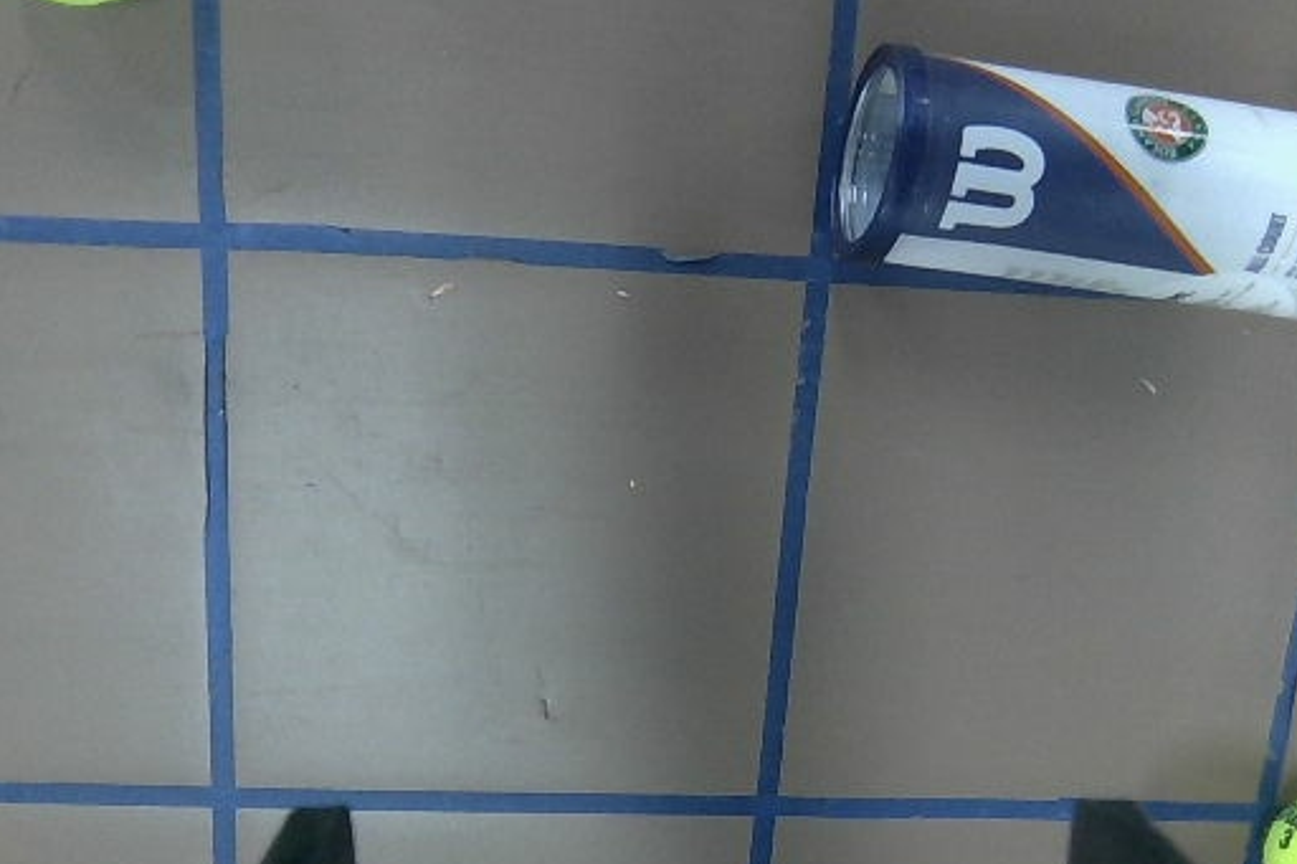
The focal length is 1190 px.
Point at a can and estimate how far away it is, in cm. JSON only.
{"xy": [1001, 171], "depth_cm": 40.3}
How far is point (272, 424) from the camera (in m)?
0.480
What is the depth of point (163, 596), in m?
0.494
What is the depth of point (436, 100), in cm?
45.5
